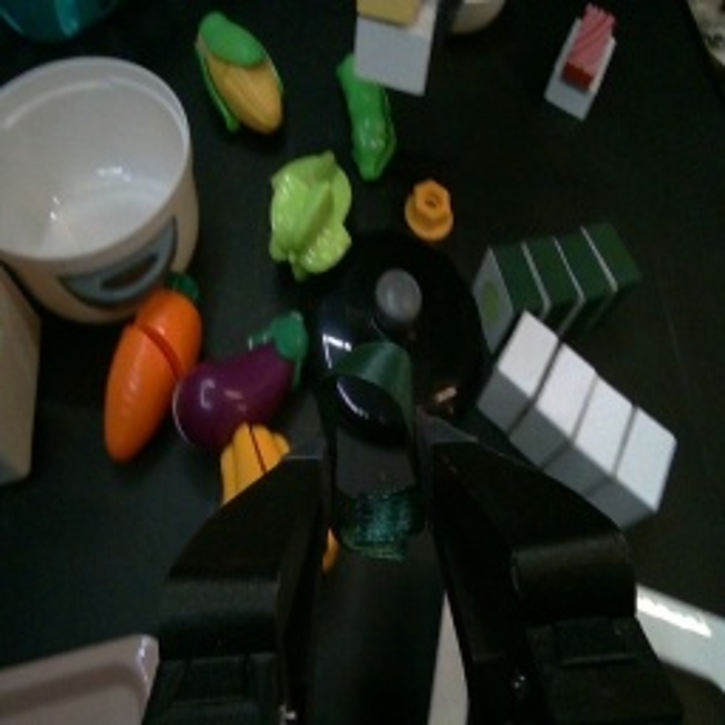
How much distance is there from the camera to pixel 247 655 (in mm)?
69

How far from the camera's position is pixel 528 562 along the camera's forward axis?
0.236 ft

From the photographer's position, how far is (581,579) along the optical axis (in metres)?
0.071

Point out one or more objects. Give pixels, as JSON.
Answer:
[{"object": "white bowl", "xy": [86, 171]}, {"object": "seaweed", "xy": [389, 369]}]

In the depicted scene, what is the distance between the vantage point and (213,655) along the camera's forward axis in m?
0.069

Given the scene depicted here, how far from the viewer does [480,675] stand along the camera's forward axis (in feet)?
0.325
